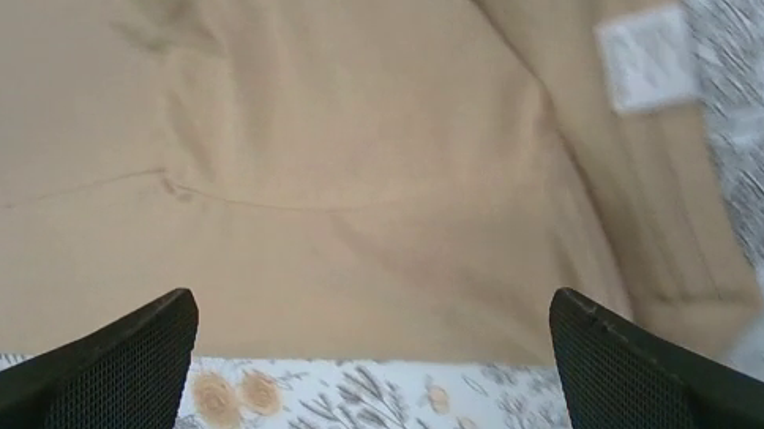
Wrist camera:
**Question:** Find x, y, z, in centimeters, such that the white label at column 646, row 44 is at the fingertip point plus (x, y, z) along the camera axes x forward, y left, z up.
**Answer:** 6.4, -9.4, 8.0

